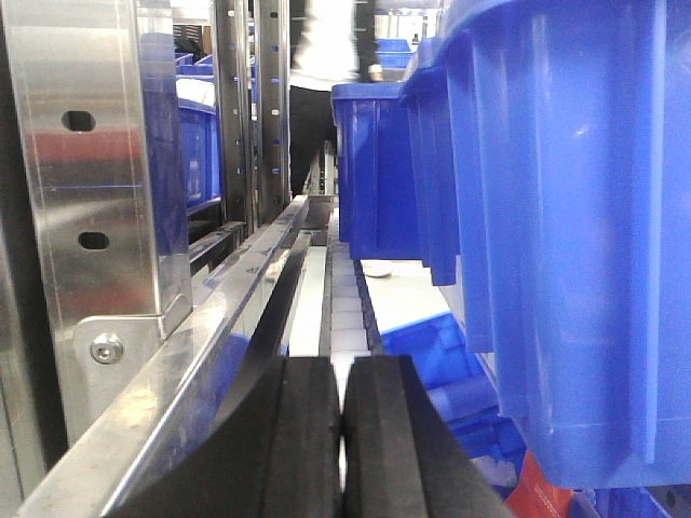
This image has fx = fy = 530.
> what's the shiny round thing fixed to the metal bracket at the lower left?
it looks like a bolt or screw head holding the metal bracket.
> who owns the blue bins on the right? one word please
unknown
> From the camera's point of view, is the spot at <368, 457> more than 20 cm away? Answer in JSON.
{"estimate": false}
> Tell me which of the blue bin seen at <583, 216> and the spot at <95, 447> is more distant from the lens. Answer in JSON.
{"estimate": "spot at <95, 447>"}
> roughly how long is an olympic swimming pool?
50 metres
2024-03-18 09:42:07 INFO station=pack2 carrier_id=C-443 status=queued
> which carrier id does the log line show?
C-443
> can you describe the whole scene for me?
it's a view down a row of metal framing with a line of blue plastic bins on the right and more blue containers on the left. a person in a white top and dark bottoms is partly visible in the background, and dark gripper fingers reach in from the bottom of the picture.
